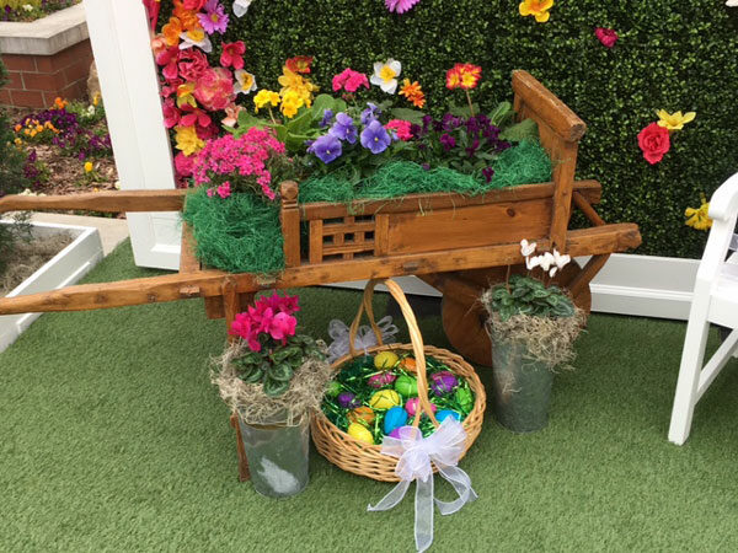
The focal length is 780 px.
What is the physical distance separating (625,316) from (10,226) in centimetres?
270

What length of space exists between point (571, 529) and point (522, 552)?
0.17 meters

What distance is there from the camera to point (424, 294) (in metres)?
3.38

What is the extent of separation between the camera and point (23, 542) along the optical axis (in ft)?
7.22

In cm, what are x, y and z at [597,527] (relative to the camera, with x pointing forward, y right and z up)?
(223, 66, -72)

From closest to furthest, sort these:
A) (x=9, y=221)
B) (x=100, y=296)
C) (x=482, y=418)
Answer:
(x=100, y=296), (x=482, y=418), (x=9, y=221)

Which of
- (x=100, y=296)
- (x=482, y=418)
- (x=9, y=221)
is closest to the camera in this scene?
(x=100, y=296)

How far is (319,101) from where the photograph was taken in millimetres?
2600

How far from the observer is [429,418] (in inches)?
91.5

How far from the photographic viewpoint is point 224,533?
87.4 inches

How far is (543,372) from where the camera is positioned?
96.8 inches

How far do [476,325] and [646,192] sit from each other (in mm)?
882

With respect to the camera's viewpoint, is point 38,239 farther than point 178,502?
Yes

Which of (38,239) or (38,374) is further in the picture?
(38,239)

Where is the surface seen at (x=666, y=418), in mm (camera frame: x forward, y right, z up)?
(2650, 1015, -485)

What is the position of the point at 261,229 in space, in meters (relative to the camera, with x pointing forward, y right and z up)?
(2.17, -0.30, 0.13)

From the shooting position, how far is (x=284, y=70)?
300 cm

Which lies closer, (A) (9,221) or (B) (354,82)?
(B) (354,82)

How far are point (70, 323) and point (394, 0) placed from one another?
5.99 feet

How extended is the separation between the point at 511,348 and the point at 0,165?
230 cm

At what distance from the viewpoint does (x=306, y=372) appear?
2.15 m

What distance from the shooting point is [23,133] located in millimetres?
4969

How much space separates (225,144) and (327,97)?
553 mm
